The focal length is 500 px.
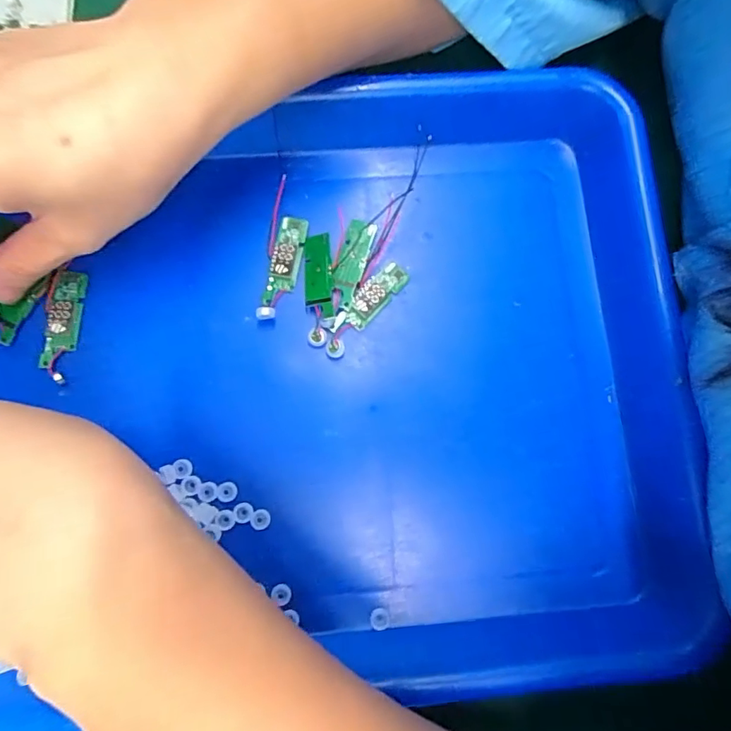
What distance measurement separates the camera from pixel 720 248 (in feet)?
0.600

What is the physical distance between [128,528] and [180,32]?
0.159 meters

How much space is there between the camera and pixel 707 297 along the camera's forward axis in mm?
185

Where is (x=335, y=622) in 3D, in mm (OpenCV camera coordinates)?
(-12, 101, 197)

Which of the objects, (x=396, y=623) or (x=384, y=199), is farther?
(x=384, y=199)

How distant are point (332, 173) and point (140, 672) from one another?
0.207 meters

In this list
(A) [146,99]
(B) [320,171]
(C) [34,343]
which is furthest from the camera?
(B) [320,171]

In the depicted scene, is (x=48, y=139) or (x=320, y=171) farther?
(x=320, y=171)

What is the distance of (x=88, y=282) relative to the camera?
0.220 metres

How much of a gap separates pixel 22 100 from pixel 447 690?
0.235 metres

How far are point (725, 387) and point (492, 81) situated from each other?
6.19 inches

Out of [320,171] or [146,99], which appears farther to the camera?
[320,171]

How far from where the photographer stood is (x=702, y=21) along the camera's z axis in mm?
190

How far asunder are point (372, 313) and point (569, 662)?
0.153 m

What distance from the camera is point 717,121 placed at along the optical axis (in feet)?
0.615

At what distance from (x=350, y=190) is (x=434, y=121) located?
4.9 centimetres

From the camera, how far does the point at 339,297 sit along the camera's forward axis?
0.725 feet

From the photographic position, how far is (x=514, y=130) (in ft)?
0.779

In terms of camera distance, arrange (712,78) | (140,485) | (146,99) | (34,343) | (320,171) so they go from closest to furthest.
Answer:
1. (140,485)
2. (146,99)
3. (712,78)
4. (34,343)
5. (320,171)

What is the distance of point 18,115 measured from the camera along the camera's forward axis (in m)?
0.152

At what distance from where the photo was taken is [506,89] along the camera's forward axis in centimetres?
22.4

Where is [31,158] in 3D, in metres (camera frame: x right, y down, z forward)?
(-0.101, -0.063, 0.154)

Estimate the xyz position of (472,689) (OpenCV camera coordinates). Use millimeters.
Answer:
(37, 114, 174)
